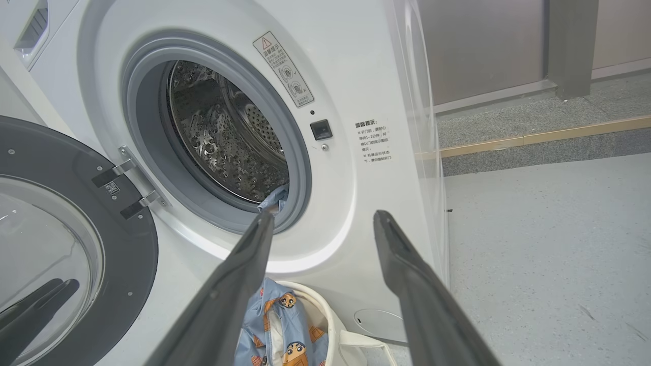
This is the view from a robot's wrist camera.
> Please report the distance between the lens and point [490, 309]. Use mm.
512 millimetres
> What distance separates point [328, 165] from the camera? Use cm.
32.6 centimetres
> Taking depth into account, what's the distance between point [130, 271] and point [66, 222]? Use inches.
5.5 inches
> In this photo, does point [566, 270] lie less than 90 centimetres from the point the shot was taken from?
yes
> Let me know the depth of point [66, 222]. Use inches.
15.6 inches
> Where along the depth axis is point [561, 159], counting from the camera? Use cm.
79.9 centimetres
